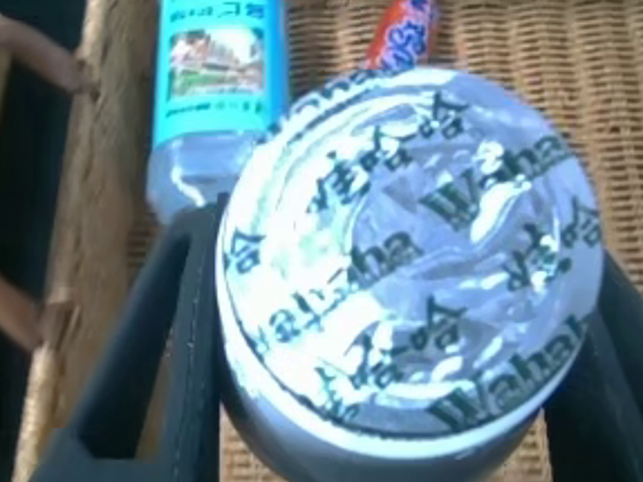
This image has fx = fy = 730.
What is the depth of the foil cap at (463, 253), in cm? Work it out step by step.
Physical size ~ 4.5 cm
Endpoints: (218, 253), (601, 253)
Size in pixels = 601 - 218 = 383 px
Depth = focal length * physical size / size in pixels = 730 * 4.5 / 383 = 8.6 cm
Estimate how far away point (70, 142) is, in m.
0.282
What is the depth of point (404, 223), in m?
0.082
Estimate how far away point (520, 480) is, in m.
0.288
